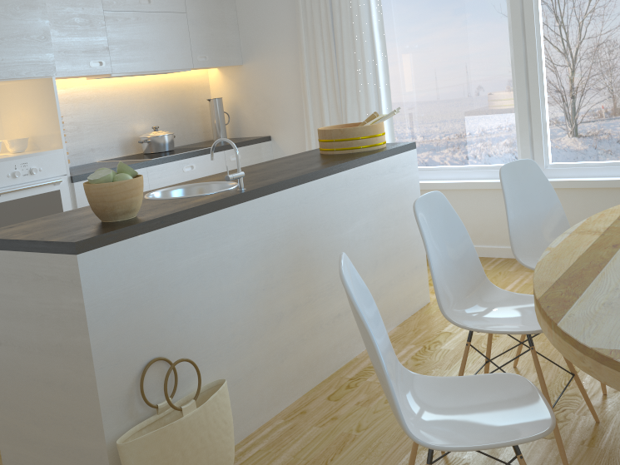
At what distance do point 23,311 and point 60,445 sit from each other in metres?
0.47

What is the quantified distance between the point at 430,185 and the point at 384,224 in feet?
4.92

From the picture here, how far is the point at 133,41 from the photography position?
5.02 m

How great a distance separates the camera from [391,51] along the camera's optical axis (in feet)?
17.5

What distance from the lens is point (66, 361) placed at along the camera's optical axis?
7.88 ft

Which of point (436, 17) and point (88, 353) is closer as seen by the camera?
point (88, 353)

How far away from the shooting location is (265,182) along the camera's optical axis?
10.3ft

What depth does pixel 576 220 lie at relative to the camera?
4.81 metres

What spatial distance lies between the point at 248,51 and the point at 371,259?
283 centimetres

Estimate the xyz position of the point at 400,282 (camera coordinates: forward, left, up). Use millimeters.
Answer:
(4051, -495, -270)

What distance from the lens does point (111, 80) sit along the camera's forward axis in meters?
5.36

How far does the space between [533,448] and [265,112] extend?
3.95m

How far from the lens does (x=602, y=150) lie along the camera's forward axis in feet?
15.4

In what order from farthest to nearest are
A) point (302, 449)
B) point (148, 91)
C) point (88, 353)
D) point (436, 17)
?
point (148, 91) → point (436, 17) → point (302, 449) → point (88, 353)

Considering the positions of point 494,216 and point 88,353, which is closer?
point 88,353

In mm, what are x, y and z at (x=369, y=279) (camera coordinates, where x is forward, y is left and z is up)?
(3758, -299, -238)

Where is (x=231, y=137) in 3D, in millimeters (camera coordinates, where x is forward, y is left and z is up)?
(6244, 668, 810)

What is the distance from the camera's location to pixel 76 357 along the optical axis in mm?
2370

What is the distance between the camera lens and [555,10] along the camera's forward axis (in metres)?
4.64

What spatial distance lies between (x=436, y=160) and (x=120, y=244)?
11.1 ft

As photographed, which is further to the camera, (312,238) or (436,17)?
(436,17)

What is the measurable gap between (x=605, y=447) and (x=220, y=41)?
14.0 ft

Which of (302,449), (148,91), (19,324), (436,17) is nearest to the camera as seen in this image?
(19,324)
